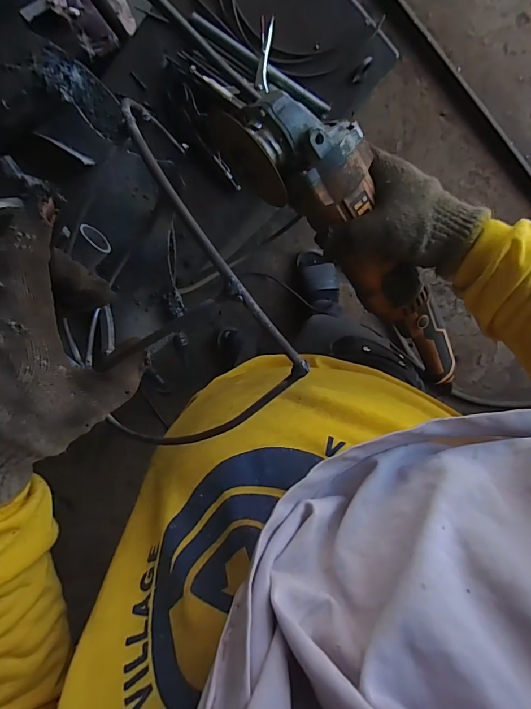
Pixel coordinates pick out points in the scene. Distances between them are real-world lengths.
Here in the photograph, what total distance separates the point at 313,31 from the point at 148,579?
72.3 cm

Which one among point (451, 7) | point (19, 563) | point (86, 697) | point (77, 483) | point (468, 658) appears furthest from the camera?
point (77, 483)

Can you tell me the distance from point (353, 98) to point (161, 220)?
0.437 m

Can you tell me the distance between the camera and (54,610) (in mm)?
272

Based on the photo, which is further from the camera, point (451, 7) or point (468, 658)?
point (451, 7)

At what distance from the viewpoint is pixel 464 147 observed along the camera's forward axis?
3.494 ft

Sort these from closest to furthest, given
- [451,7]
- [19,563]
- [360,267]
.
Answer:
[19,563] < [360,267] < [451,7]

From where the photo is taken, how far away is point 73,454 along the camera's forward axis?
55.69 inches

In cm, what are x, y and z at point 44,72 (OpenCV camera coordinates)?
(-20.0, -25.5, 35.8)

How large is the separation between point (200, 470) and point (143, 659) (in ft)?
0.348

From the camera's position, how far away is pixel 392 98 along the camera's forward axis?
1056 mm

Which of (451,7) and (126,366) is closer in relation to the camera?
(126,366)

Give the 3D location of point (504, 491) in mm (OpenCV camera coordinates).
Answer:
(120, 69, 203)

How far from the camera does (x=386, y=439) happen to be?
221 millimetres

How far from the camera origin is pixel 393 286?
0.389 m

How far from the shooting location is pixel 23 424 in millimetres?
215

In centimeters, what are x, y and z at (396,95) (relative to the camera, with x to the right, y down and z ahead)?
(34.6, -68.1, 105.0)

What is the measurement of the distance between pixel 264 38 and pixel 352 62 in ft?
0.446

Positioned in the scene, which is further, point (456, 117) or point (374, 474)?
point (456, 117)

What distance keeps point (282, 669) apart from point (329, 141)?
0.322 meters

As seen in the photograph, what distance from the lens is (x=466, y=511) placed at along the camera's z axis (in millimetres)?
189

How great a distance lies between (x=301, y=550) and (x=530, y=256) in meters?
0.272

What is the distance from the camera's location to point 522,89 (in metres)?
1.029
